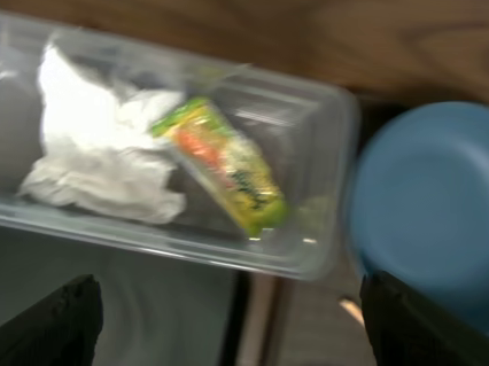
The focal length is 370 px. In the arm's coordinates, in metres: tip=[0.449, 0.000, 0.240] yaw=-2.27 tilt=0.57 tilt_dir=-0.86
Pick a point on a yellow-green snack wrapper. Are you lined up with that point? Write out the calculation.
Yellow-green snack wrapper: at (222, 157)
Spot straight below the gripper: (198, 224)
Offset right in the image ≈ 0.019 m
Offset up in the image ≈ 0.059 m
Image right, in the arm's axes = (cos(yaw), sin(yaw)) = (cos(-2.27), sin(-2.27)) = (-0.644, -0.765)
Image up, in the arm's axes = (-sin(yaw), cos(yaw)) = (0.765, -0.644)
Move = offset right × image right + offset up × image up = 0.019 × (-0.644, -0.765) + 0.059 × (0.765, -0.644) = (0.033, -0.053) m
New position = tip + move = (0.449, 0.000) + (0.033, -0.053) = (0.482, -0.053) m
Length of the move = √(0.033² + (-0.053)²) = 0.062 m
Lined up (within 0.02 m)? 0.062 ≥ 0.02, so no
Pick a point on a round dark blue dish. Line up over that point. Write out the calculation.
Round dark blue dish: at (462, 220)
Spot straight below the gripper: (198, 224)
Offset right in the image ≈ 0.257 m
Offset up in the image ≈ 0.004 m
Image right, in the arm's axes = (cos(yaw), sin(yaw)) = (cos(-2.27), sin(-2.27)) = (-0.644, -0.765)
Image up, in the arm's axes = (-sin(yaw), cos(yaw)) = (0.765, -0.644)
Move = offset right × image right + offset up × image up = 0.257 × (-0.644, -0.765) + 0.004 × (0.765, -0.644) = (-0.162, -0.199) m
New position = tip + move = (0.449, 0.000) + (-0.162, -0.199) = (0.287, -0.199) m
Length of the move = √((-0.162)² + (-0.199)²) = 0.257 m
Already lined up (within 0.02 m)? 0.257 ≥ 0.02, so no
